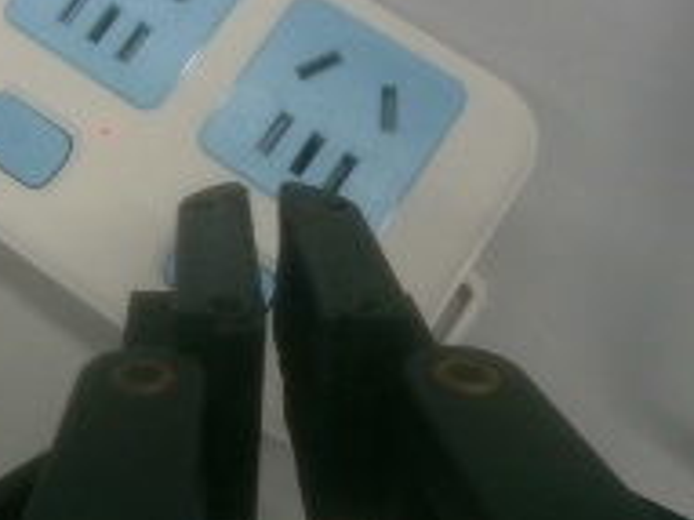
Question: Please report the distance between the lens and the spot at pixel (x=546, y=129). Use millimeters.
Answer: About 170 mm

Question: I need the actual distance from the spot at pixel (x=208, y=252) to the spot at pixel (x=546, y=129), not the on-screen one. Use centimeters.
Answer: About 10.5 cm

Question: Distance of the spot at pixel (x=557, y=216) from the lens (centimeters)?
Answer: About 16.8 cm

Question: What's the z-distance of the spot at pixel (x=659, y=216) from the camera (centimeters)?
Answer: About 17.1 cm

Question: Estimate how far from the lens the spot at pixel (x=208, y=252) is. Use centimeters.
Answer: About 8.5 cm

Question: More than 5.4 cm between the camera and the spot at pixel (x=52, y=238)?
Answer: Yes

